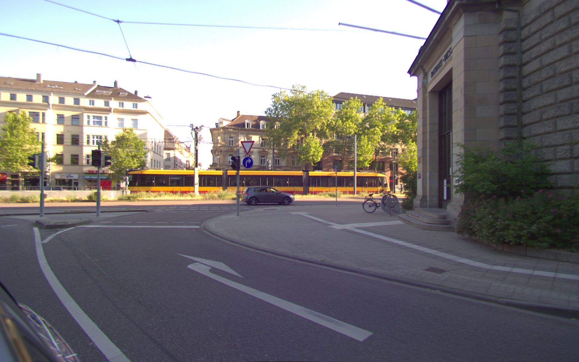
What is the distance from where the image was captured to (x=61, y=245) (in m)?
7.57

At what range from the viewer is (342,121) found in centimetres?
5704

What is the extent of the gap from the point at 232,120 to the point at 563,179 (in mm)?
63993

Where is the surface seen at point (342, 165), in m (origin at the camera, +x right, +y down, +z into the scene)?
(11.71, -2.87, 61.17)

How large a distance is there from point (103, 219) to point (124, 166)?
3789 cm

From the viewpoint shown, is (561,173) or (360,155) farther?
(360,155)

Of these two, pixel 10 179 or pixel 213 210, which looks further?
pixel 10 179

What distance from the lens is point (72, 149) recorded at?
173 feet

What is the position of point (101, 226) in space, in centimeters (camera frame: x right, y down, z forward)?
(-692, 169, 1136)

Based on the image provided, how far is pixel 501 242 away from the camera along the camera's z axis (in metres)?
6.44

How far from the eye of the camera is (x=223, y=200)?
27453 mm

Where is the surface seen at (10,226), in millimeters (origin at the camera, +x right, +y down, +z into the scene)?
(-10221, 1690, 11209)

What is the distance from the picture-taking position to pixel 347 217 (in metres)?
14.5

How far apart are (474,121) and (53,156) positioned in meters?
62.8

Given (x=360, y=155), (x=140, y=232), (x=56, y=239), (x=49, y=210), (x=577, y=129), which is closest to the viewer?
(x=577, y=129)

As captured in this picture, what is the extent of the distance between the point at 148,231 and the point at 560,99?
12.4 m

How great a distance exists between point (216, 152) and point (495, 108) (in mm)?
57185

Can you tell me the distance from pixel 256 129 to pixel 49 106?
36784mm

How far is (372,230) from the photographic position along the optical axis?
10.1 metres

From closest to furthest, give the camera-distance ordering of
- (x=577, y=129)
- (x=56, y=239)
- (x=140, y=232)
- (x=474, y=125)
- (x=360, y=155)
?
(x=577, y=129)
(x=56, y=239)
(x=474, y=125)
(x=140, y=232)
(x=360, y=155)

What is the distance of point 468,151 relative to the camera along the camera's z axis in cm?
897

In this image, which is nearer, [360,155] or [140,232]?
[140,232]

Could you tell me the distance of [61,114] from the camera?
5248cm
